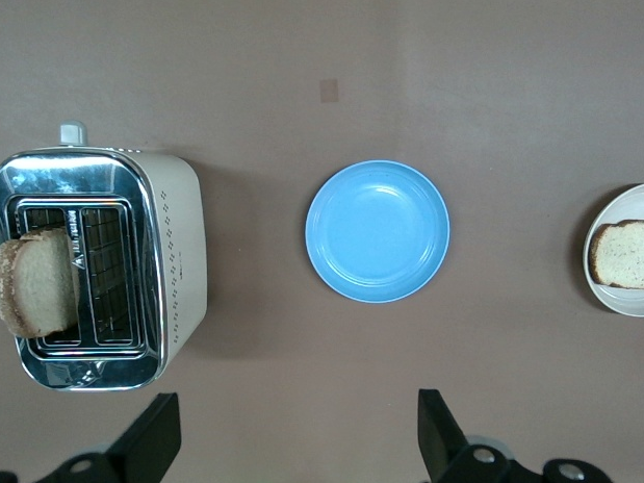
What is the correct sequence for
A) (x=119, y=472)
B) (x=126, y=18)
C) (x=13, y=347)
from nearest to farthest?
1. (x=119, y=472)
2. (x=126, y=18)
3. (x=13, y=347)

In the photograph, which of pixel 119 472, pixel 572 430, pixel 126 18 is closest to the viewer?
pixel 119 472

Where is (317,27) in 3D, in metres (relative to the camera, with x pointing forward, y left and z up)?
(0.527, 0.005, 0.278)

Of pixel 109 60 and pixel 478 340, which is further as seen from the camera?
pixel 478 340

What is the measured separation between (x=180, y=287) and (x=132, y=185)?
0.418 ft

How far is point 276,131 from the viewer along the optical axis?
550 millimetres

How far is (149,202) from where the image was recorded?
38.7cm

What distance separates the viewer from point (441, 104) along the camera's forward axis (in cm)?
54.6

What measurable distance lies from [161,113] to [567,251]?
1.991 feet

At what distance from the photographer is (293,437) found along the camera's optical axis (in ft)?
2.080

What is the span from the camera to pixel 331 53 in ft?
1.748

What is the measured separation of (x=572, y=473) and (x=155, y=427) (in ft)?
0.388

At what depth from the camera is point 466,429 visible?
2.085 ft

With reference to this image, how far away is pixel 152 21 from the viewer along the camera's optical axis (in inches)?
20.58

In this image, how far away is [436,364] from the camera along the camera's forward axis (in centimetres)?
61.4

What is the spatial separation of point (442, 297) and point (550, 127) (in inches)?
11.05

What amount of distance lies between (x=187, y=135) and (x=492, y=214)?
44.0 cm

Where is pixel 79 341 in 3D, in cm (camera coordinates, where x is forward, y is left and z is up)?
(41.0, 24.8, -10.3)

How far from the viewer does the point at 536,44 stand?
1.752ft

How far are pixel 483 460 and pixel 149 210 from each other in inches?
14.36

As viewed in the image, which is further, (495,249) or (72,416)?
(72,416)

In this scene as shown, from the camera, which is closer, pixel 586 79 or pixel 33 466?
pixel 586 79

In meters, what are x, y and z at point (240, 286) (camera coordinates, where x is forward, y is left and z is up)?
(0.588, 0.118, -0.066)
